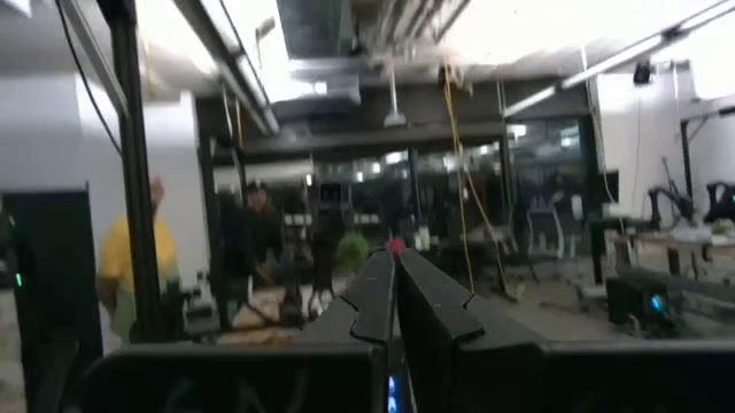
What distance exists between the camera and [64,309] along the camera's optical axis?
275.0 centimetres

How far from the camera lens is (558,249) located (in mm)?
5020

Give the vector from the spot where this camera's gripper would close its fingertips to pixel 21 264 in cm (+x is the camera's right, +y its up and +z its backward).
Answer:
(-241.5, -41.4, -248.8)

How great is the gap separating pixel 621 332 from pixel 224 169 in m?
4.42

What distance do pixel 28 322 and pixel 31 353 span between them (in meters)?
0.21

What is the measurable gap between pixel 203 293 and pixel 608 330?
3.48 m

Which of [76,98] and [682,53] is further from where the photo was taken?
[682,53]

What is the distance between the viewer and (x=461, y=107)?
5162mm

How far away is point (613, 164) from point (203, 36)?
4.55 m

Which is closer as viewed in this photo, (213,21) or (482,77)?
(213,21)

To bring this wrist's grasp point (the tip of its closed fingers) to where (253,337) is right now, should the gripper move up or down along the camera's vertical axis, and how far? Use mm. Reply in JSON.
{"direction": "down", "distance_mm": 619}

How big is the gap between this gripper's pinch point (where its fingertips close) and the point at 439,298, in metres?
0.04

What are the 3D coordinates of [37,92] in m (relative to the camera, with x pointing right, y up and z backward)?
(-2.542, 0.856, -2.880)

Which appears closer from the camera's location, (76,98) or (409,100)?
(76,98)

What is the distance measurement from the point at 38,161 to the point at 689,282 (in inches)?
204.93

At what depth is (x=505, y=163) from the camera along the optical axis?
5.08 meters

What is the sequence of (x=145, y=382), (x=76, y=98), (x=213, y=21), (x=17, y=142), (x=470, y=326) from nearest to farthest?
(x=145, y=382), (x=470, y=326), (x=213, y=21), (x=17, y=142), (x=76, y=98)

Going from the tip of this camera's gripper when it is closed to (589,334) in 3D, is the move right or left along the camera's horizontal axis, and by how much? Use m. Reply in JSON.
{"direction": "right", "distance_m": 2.049}

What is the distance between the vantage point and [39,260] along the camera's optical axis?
267.3 cm

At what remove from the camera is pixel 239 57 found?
9.362 feet

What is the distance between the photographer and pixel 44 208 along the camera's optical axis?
8.981ft

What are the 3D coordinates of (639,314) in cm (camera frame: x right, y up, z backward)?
(231.3, -94.8, -313.4)

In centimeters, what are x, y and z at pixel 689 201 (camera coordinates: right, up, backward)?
(292.3, 1.2, -334.1)

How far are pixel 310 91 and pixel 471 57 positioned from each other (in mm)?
1937

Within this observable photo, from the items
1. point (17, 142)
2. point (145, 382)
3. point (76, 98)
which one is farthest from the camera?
point (76, 98)

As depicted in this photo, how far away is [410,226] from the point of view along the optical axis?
4831 millimetres

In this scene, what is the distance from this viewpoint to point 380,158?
5.30 m
